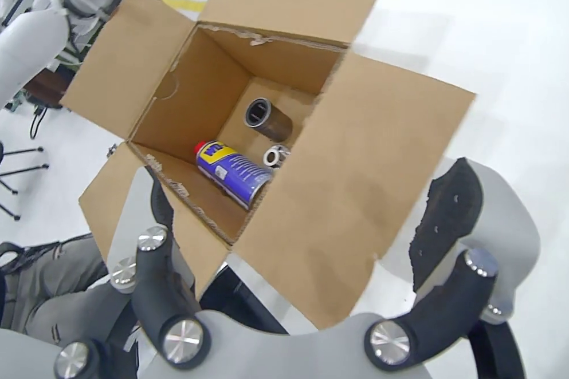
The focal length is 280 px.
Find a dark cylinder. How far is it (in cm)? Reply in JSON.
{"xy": [267, 120], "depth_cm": 42.3}
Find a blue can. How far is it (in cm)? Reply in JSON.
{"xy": [234, 172], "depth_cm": 41.8}
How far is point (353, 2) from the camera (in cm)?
28.5
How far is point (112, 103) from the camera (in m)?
0.460
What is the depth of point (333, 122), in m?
0.258
